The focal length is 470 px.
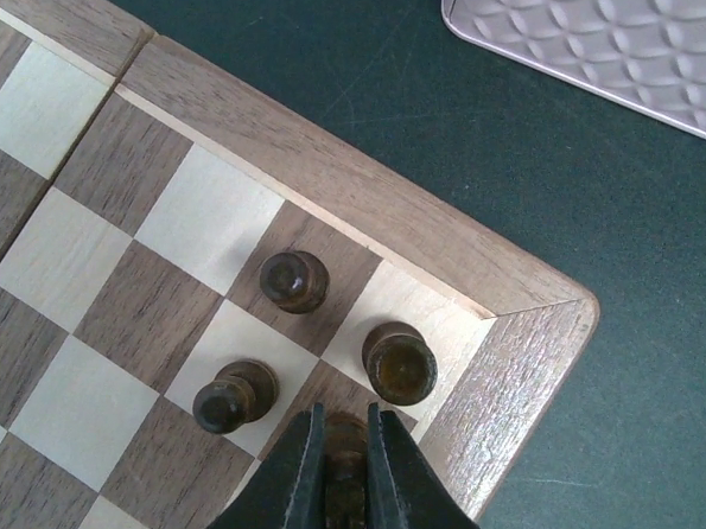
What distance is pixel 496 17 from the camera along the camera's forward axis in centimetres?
13.5

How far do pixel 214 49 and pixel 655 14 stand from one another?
0.413 ft

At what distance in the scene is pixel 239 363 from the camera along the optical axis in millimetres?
115

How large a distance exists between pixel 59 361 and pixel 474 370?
109 millimetres

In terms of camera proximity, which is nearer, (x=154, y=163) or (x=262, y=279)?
(x=262, y=279)

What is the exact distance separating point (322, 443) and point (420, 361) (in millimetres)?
24

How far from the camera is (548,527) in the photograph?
13.7cm

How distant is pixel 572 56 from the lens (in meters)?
0.136

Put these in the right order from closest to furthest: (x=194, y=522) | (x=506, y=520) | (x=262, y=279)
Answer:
(x=262, y=279), (x=194, y=522), (x=506, y=520)

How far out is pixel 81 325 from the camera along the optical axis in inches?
4.81

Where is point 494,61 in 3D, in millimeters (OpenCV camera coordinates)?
(45, -65, 151)

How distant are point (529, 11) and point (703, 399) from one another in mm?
124

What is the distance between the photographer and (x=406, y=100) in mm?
151

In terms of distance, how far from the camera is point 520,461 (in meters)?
0.139

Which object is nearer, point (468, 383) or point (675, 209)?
point (468, 383)

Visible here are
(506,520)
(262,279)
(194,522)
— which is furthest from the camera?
(506,520)

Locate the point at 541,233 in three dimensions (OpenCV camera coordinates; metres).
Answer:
(0.058, -0.010, 0.145)

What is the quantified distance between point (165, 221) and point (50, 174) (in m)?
0.036

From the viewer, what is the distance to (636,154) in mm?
146

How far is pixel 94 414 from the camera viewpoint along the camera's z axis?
0.394 feet

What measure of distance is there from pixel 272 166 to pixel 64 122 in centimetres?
6.0

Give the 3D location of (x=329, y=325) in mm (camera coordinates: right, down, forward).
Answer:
(-6, 16, 120)
